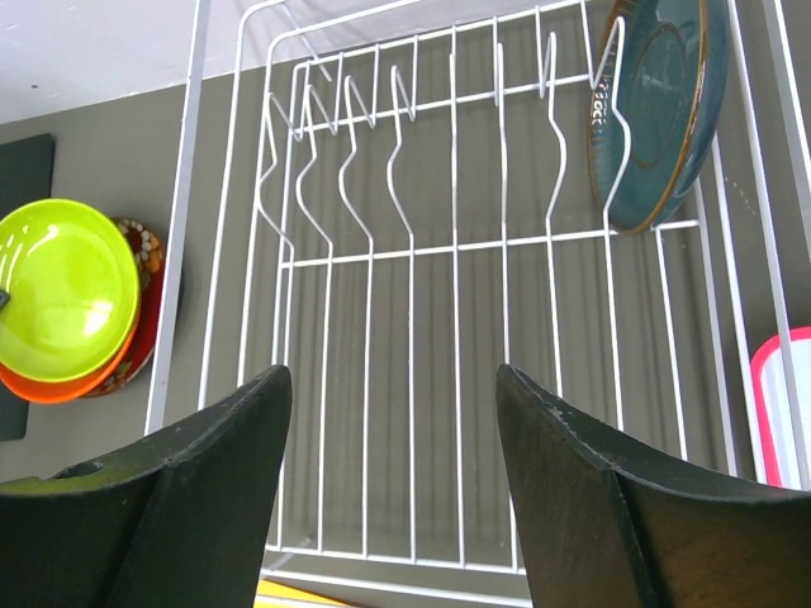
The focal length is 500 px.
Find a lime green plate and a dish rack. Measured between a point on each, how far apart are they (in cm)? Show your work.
Lime green plate: pixel (69, 275), depth ≈ 42.8 cm
Dish rack: pixel (375, 252), depth ≈ 36.4 cm
Offset across the image ≈ 27.2 cm
Depth offset = 42.8 − 36.4 = 6.4 cm
Total distance = √(offset across the image² + depth offset²) = √(27.2² + 6.4²) = 27.9 cm
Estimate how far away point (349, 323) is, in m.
0.359
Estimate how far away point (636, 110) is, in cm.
26.8
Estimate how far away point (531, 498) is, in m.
0.111
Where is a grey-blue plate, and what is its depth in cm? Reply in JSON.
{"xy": [677, 38], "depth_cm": 22.6}
